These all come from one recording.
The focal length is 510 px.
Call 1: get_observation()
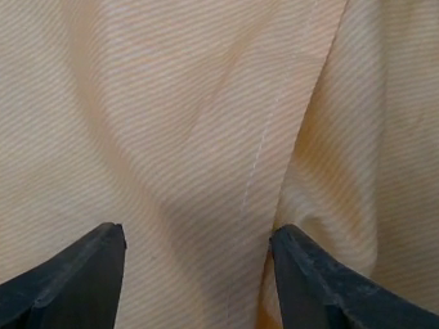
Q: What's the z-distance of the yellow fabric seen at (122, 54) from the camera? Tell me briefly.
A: Looks like 183mm.
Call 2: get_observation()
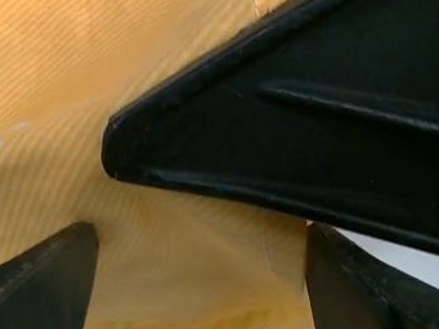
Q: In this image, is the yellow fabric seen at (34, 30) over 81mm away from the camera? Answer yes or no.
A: Yes.
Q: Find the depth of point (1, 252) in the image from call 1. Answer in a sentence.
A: The depth is 204mm.
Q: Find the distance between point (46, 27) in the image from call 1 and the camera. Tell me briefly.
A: Around 209mm.
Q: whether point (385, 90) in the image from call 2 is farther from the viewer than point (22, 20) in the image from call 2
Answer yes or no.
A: No.
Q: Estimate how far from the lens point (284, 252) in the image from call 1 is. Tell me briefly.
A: Somewhere near 124mm.
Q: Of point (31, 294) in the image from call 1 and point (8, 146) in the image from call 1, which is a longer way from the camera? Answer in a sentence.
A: My answer is point (8, 146) in the image from call 1.
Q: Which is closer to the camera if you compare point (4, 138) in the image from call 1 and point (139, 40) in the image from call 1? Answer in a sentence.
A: Point (139, 40) in the image from call 1 is closest.
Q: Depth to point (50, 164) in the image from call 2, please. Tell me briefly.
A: Roughly 138mm.
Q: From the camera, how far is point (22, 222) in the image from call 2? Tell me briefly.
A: Roughly 151mm.
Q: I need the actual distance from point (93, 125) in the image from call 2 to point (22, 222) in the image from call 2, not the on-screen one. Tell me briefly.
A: About 44mm apart.
